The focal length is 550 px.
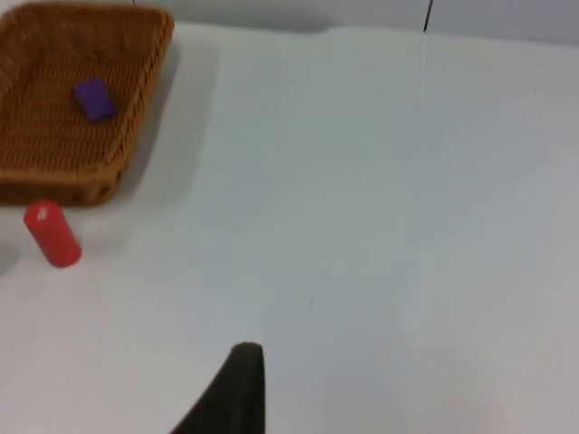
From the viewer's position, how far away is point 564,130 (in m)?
0.611

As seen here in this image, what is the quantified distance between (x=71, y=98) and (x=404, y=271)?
415 millimetres

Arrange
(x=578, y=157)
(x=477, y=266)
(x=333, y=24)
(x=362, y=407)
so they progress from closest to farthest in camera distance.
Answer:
1. (x=362, y=407)
2. (x=477, y=266)
3. (x=578, y=157)
4. (x=333, y=24)

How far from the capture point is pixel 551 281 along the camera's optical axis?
480 mm

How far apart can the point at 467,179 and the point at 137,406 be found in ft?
1.228

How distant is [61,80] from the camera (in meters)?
0.642

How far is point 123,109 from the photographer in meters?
0.612

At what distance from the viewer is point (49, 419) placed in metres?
0.394

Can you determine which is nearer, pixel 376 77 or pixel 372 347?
pixel 372 347

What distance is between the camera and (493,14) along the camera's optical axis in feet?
2.313

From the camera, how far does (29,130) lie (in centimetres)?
58.5

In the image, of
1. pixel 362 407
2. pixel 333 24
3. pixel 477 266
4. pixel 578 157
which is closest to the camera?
pixel 362 407

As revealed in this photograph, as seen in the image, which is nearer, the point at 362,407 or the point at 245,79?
the point at 362,407

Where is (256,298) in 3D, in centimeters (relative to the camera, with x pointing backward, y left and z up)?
(-46.2, 2.7, -5.6)

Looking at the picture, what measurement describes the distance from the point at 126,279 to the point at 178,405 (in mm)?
125

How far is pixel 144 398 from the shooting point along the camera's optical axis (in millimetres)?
406

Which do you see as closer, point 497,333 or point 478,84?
point 497,333

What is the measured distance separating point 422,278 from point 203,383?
205 mm

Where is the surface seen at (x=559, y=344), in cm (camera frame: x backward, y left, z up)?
(-44.1, -21.5, -8.8)

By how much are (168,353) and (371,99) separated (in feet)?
1.235

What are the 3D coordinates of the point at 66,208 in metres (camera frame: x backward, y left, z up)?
(-0.523, 0.209, 0.023)

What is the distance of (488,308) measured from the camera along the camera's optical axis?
0.461m

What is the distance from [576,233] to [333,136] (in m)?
0.256
